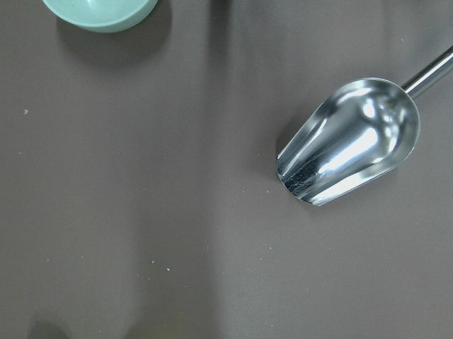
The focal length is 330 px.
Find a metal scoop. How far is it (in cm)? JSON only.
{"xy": [347, 141], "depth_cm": 33.6}
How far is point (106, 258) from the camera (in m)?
0.37
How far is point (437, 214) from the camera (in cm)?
35.3
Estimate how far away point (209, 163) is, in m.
0.37
